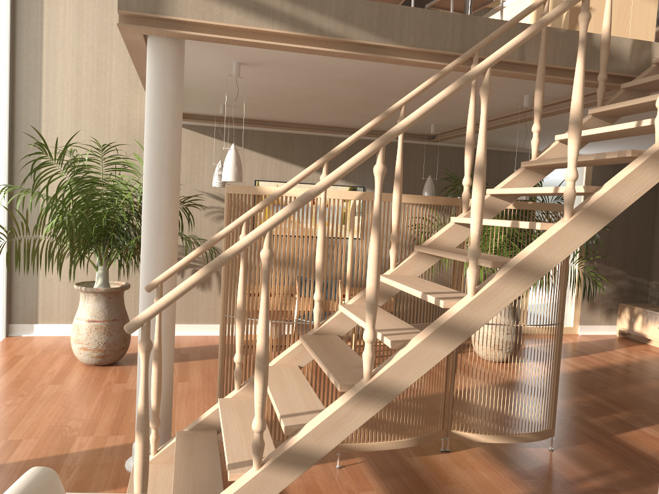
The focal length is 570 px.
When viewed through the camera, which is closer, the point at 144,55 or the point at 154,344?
the point at 154,344

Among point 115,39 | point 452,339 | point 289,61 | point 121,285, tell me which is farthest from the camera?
point 115,39

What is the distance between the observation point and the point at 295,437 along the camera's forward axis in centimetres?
220

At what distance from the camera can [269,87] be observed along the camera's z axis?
4.59 meters

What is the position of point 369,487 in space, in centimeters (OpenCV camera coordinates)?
(22, 134, 317)

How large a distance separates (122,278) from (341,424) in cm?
473

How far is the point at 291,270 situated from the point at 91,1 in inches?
176

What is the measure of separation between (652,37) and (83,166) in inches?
196

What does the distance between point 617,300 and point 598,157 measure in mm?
5932

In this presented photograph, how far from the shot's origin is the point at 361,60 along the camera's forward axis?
3302mm

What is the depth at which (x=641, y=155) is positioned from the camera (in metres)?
2.48

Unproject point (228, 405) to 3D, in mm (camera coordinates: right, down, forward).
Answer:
(-515, 811, 2916)

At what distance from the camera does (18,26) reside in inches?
231

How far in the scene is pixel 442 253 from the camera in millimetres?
2847

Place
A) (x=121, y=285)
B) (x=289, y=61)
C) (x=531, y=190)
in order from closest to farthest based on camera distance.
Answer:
(x=531, y=190)
(x=289, y=61)
(x=121, y=285)

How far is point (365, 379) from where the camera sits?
2.23 m

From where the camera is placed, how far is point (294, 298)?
130 inches

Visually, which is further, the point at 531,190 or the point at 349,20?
the point at 349,20

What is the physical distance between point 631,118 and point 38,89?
569 cm

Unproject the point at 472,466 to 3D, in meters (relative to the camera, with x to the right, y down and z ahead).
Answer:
(0.88, 1.35, 3.51)

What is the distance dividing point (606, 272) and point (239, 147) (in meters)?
5.18

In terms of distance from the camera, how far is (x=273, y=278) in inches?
130

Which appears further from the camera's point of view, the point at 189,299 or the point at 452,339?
the point at 189,299
